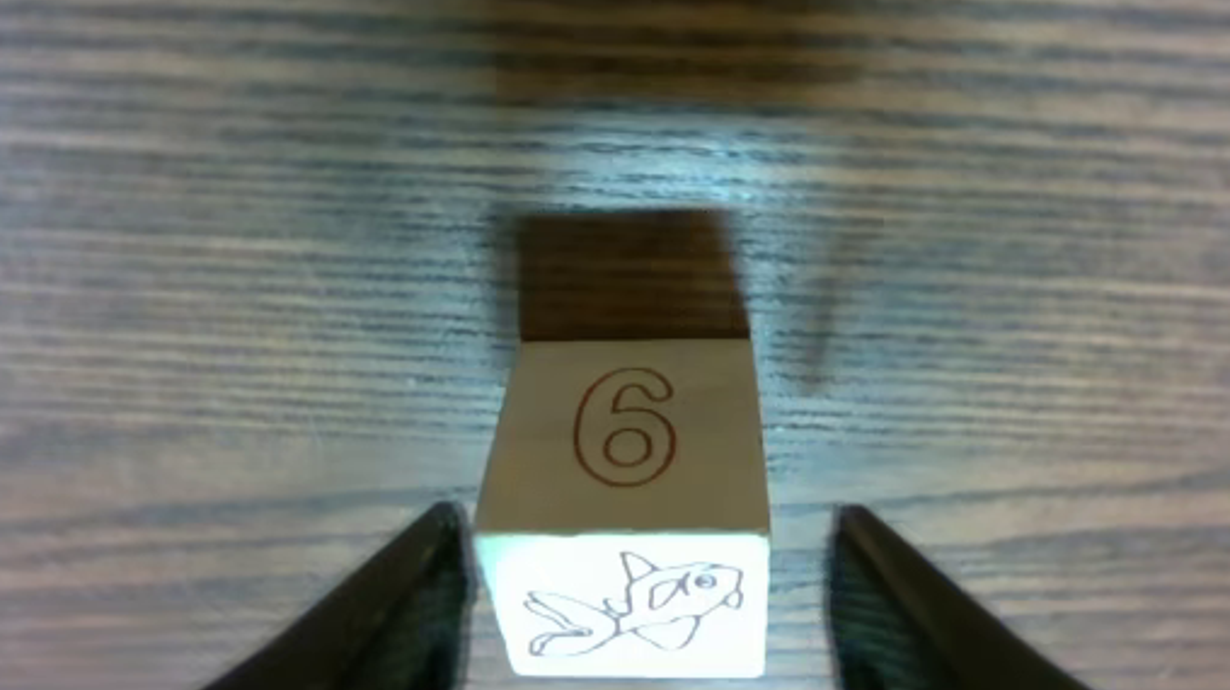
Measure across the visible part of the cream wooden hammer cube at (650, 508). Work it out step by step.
True span ≈ 3.0 cm
Endpoints: (478, 508), (766, 508)
Span in the image = 766 - 478 = 288 px
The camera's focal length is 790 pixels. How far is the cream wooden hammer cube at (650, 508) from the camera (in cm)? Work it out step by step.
Depth = focal length · true span / span in the image = 790 · 3.0 / 288 = 8.2 cm
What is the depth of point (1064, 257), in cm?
9.3
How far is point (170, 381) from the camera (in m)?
0.112
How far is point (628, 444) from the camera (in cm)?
8.8
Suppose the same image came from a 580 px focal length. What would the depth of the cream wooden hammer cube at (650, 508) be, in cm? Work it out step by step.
Depth = focal length · true span / span in the image = 580 · 3.0 / 288 = 6.0 cm
